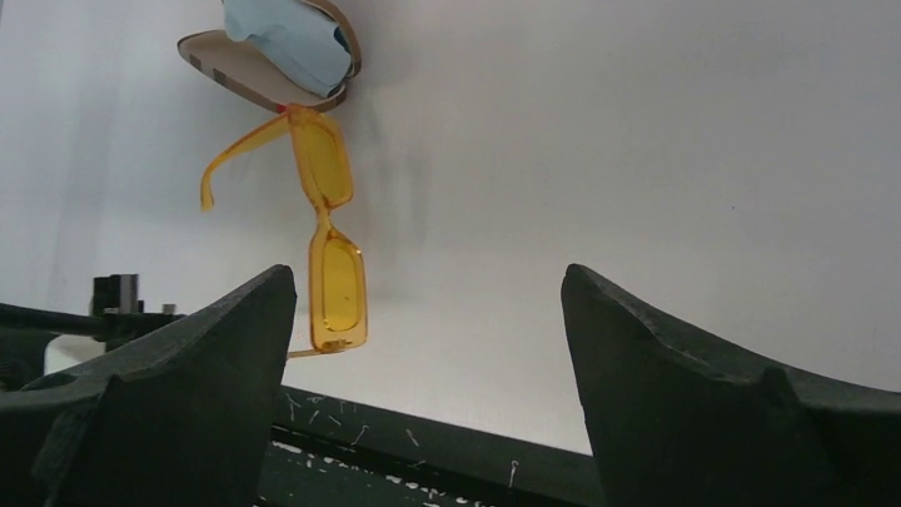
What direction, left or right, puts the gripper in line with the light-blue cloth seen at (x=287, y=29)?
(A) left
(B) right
(A)
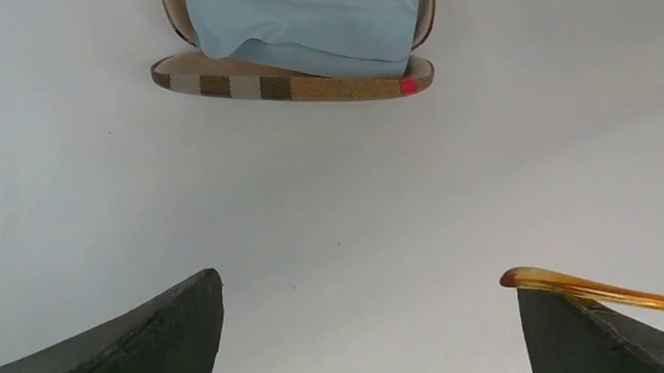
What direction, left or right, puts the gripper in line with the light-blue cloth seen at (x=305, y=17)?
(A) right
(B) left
(B)
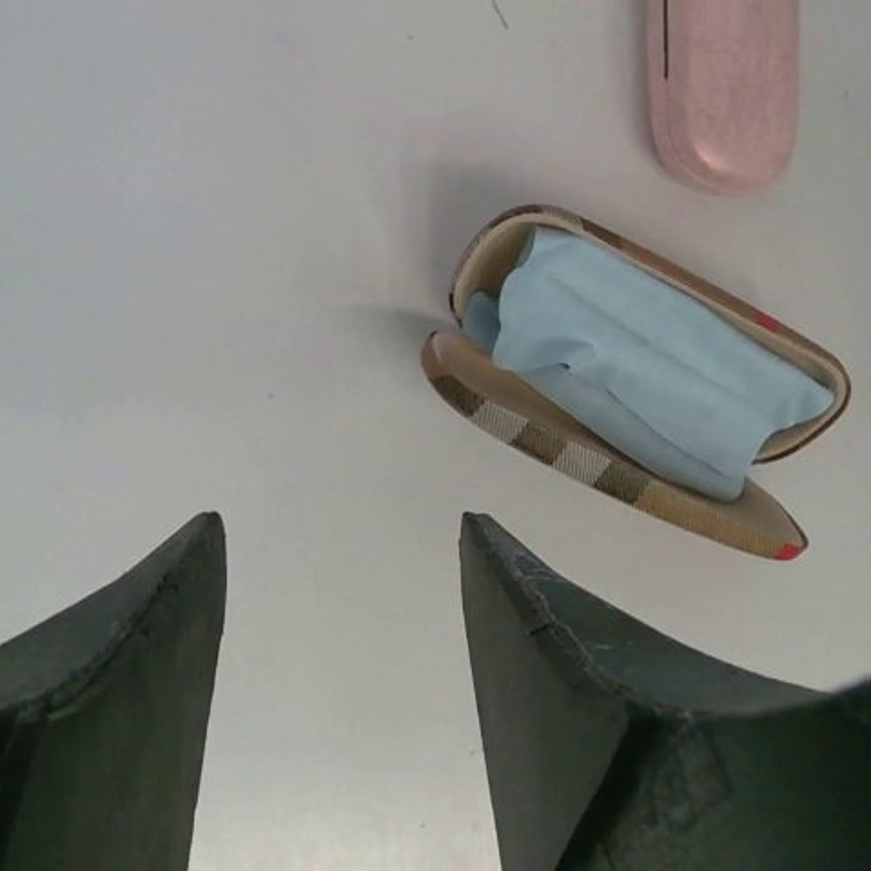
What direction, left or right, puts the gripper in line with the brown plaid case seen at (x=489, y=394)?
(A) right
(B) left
(A)
